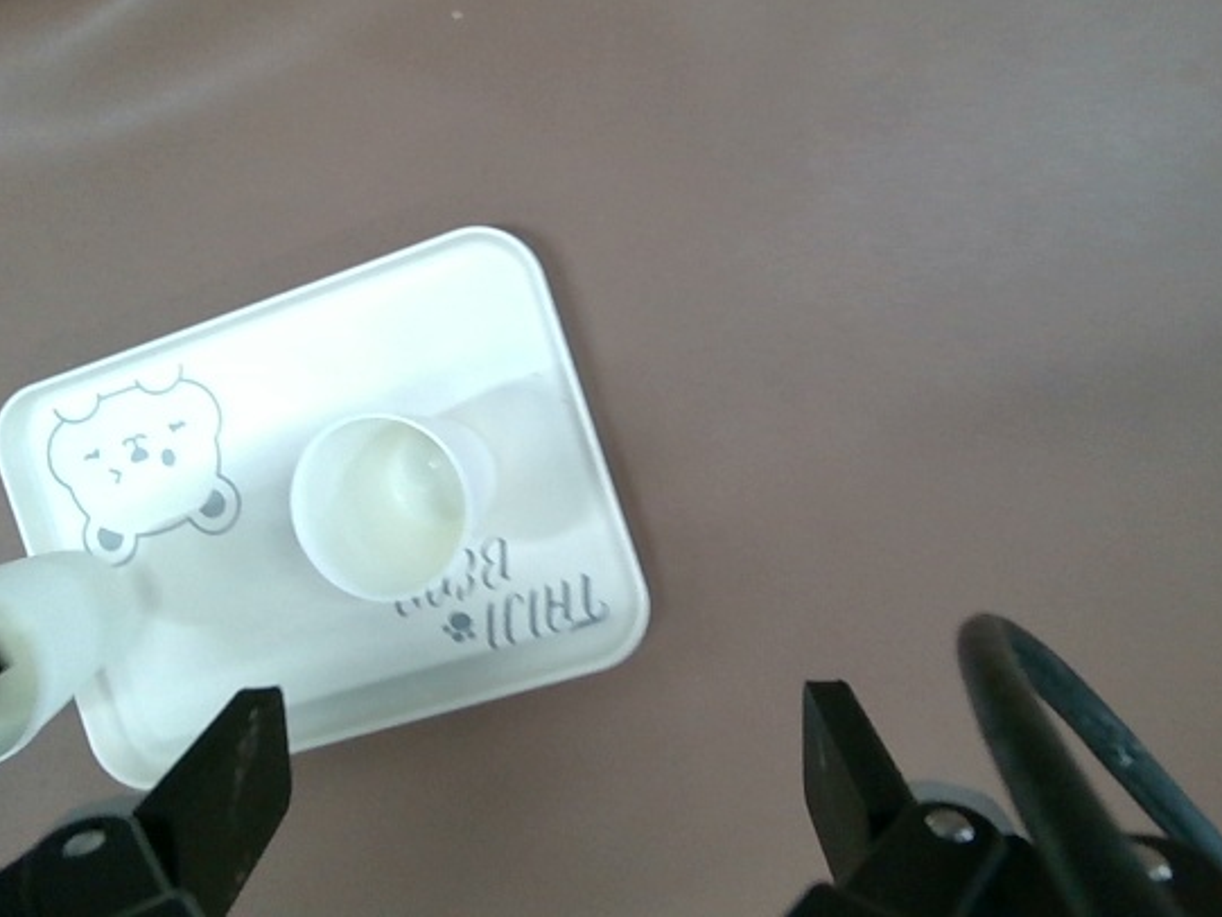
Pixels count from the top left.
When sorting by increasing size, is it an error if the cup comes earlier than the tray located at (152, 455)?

no

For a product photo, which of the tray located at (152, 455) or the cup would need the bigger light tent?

the tray

